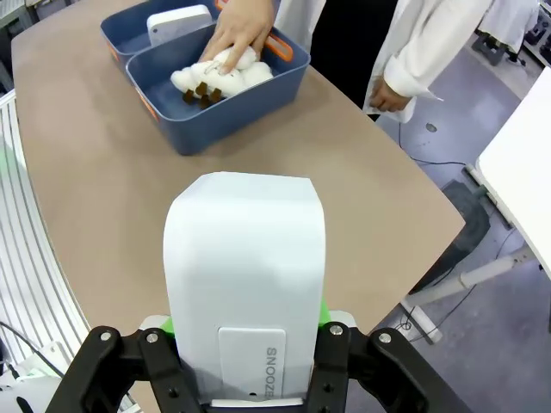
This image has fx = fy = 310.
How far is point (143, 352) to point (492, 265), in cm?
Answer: Approx. 96.3 cm
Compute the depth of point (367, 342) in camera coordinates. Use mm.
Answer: Approx. 103 mm
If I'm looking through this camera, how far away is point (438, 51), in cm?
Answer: Approx. 49.7 cm
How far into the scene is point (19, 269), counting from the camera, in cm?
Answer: Approx. 50.5 cm
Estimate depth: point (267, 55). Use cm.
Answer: Approx. 57.2 cm
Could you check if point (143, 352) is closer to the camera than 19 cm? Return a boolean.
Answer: True
